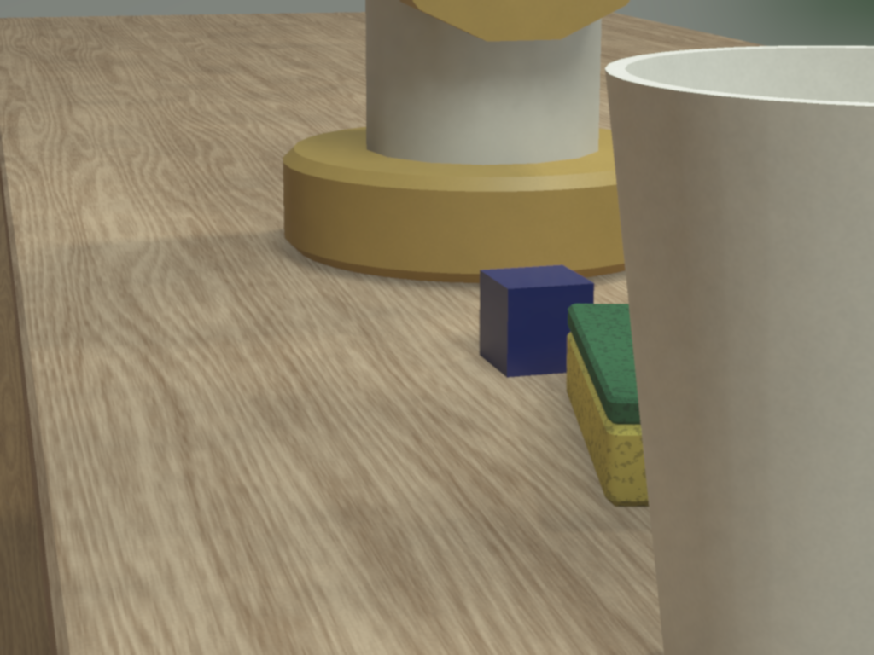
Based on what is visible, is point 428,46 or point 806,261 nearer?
point 806,261

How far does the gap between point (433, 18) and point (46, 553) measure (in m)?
0.286

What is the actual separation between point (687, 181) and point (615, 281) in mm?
347

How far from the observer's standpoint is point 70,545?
36.4 centimetres

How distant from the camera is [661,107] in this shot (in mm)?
256

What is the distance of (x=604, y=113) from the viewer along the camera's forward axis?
1.021 m

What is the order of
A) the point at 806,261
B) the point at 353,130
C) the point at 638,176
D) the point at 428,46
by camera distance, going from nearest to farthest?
the point at 806,261, the point at 638,176, the point at 428,46, the point at 353,130

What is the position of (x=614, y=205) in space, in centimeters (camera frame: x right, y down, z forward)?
(5.8, -4.0, 59.3)

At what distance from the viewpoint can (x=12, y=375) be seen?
2.827m

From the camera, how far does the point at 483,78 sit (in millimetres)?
597

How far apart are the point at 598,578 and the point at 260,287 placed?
26.6 cm

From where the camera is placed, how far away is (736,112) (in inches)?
9.65

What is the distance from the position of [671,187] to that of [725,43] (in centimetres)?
121.8

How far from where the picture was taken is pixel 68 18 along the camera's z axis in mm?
1674

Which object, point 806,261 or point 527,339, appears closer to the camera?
point 806,261

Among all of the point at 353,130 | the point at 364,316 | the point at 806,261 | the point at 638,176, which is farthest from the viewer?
the point at 353,130

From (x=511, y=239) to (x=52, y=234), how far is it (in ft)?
0.636

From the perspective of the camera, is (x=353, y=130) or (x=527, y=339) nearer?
(x=527, y=339)

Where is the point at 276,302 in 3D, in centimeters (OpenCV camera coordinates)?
(-5.1, -0.8, 57.1)

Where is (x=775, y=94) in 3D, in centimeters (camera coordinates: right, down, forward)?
(5.9, -4.1, 31.4)

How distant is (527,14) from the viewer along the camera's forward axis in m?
0.577

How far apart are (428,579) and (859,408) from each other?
0.120 meters

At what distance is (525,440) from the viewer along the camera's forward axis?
43.3 cm
